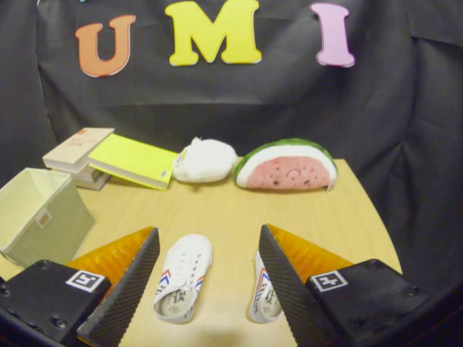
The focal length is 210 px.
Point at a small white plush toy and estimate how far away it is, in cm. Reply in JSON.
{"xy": [205, 161], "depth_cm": 57.6}
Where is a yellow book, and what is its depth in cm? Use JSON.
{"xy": [126, 158], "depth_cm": 60.6}
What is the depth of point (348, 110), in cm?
71.3
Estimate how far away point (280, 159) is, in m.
0.51
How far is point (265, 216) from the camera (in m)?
0.47
